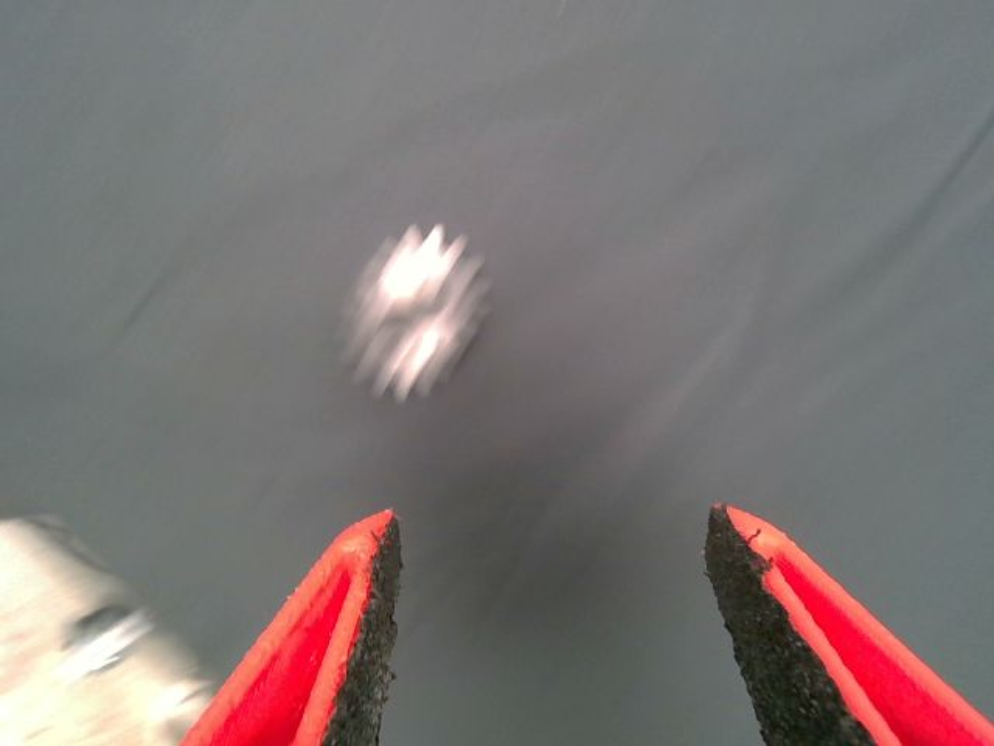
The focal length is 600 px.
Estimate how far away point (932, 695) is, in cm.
6.1
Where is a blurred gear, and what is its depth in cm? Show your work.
Location: (418, 308)
Opposite edges: (368, 382), (463, 236)
Size in the image = √((463 - 368)² + (382 - 236)²) = 174 px
Actual size ≈ 6.3 cm
Depth = focal length × actual size / size in the image = 600 × 6.3 / 174 = 21.7 cm
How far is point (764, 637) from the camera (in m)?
0.07
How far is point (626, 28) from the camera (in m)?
0.19
